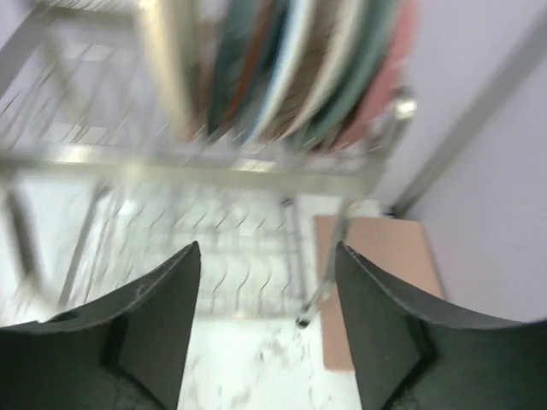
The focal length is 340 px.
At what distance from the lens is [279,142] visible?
294 millimetres

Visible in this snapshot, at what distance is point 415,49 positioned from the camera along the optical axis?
18.99 inches

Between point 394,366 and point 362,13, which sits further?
point 362,13

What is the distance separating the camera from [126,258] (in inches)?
23.60

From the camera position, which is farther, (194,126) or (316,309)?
(316,309)

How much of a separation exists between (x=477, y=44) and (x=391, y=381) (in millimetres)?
549

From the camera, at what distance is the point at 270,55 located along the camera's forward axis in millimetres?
238

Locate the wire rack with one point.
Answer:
(214, 162)

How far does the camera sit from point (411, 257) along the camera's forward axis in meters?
0.679

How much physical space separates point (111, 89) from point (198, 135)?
0.327m

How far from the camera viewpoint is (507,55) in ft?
1.607

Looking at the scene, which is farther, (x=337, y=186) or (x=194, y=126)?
(x=337, y=186)

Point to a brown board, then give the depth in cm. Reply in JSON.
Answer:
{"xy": [390, 244], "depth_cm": 69.4}

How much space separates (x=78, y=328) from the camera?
0.061 metres

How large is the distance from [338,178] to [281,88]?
0.105m

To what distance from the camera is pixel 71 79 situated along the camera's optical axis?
18.36 inches

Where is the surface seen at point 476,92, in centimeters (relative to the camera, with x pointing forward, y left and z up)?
(54.1, -33.5, 18.5)

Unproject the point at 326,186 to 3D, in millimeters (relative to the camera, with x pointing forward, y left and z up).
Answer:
(307, -50, 18)

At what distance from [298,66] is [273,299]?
447mm
